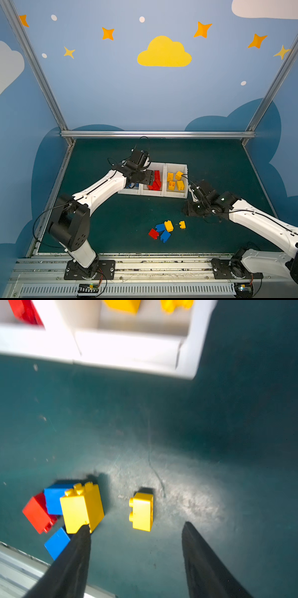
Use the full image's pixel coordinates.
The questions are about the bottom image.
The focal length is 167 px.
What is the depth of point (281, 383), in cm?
14.2
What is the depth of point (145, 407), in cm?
17.8
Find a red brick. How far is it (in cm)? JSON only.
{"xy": [37, 514], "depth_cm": 21.9}
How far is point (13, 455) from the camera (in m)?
0.24
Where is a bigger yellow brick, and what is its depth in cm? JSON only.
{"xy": [81, 511], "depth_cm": 18.0}
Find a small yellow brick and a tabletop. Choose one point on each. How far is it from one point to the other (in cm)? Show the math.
Small yellow brick: at (142, 511), depth ≈ 17.6 cm
Tabletop: at (228, 454), depth ≈ 16.0 cm
Gap across the image ≈ 9.9 cm
Depth gap = 17.6 - 16.0 = 1.6 cm
Straight-line distance = √(gap across the image² + depth gap²) = √(9.9² + 1.6²) = 10.0 cm
